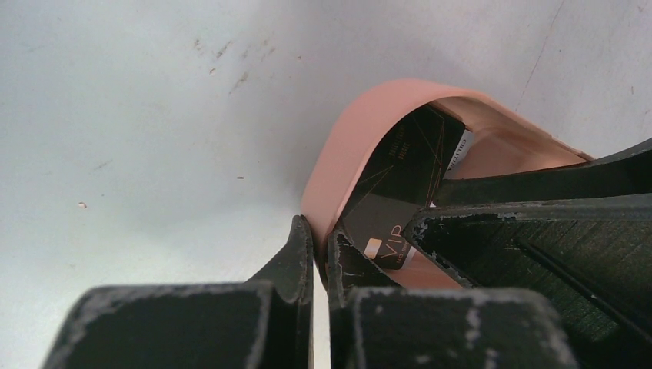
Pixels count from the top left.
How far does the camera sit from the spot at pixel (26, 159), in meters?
0.118 meters
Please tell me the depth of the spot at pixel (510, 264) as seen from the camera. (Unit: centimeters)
10.4 centimeters
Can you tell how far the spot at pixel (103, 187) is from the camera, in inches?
5.1 inches
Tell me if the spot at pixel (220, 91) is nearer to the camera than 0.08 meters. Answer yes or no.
no
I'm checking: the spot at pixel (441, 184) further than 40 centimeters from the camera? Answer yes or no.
no
